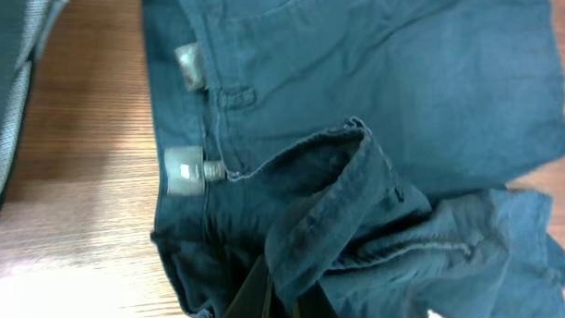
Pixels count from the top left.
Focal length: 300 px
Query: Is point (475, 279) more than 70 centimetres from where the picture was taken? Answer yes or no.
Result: no
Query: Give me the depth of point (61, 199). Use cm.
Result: Looks like 23 centimetres.
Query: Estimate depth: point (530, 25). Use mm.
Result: That's 376 millimetres.
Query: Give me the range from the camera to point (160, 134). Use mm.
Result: The depth is 247 millimetres.
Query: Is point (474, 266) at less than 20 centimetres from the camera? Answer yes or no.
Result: no
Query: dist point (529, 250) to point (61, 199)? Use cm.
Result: About 49 centimetres, straight-line.
